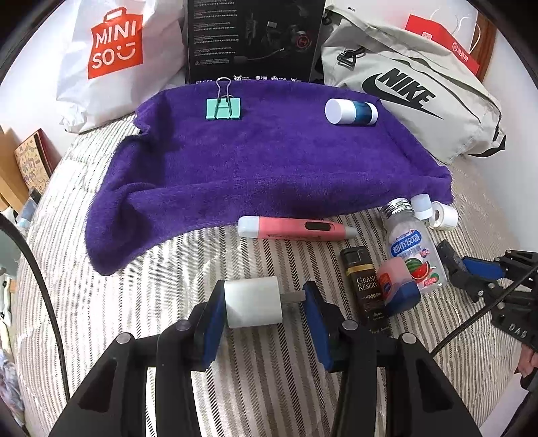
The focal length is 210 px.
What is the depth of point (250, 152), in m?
0.19
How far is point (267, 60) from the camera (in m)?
0.26
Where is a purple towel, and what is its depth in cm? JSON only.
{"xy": [191, 172], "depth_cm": 17.4}
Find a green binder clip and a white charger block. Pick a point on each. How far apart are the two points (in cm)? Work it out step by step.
Green binder clip: pixel (217, 108), depth ≈ 21.2 cm
White charger block: pixel (253, 301), depth ≈ 9.7 cm
Offset in the image plane ≈ 19.1 cm
Depth offset = 21.2 - 9.7 = 11.5 cm
Distance = √(offset in the image plane² + depth offset²) = √(19.1² + 11.5²) = 22.3 cm
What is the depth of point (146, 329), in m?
0.11
